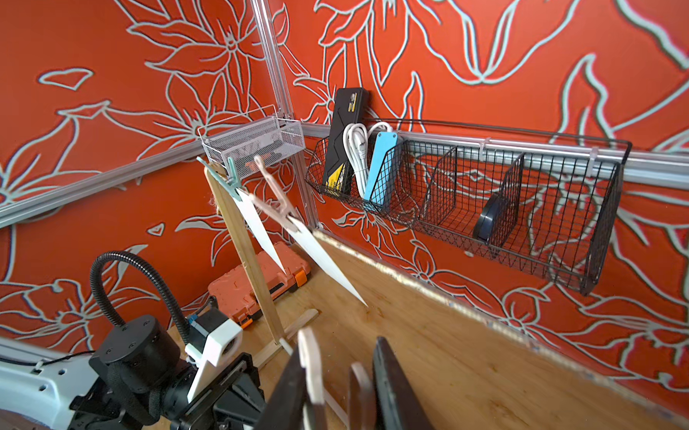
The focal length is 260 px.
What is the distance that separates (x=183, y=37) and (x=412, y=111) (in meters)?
0.60

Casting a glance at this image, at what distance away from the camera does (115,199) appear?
0.64 metres

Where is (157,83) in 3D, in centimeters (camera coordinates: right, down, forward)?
(-46.7, -30.7, 63.1)

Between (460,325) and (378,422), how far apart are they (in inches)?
24.87

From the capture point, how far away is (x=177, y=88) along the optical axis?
662 millimetres

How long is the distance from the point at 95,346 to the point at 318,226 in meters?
0.73

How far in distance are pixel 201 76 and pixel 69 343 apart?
2.380 feet

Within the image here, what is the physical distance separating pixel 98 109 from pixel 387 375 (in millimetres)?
802

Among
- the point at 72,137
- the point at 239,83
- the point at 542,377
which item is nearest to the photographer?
the point at 542,377

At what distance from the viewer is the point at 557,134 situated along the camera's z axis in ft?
1.26

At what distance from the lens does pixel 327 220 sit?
103.6 cm

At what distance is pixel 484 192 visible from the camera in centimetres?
51.8

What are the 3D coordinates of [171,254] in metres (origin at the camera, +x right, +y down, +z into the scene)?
(-0.511, 0.108, 0.766)

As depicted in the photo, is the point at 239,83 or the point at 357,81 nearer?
the point at 357,81

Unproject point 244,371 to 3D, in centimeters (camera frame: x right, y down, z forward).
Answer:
(-12.3, 17.9, 32.3)

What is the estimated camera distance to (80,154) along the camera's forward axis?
0.57m

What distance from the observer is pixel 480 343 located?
22.81 inches

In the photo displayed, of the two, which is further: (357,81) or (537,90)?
(357,81)

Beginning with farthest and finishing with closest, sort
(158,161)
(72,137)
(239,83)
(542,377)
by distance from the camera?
(239,83), (158,161), (72,137), (542,377)

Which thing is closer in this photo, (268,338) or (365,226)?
(268,338)

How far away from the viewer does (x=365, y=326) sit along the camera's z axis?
663mm

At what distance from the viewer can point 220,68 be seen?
0.72 metres

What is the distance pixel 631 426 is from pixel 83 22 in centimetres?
122.8
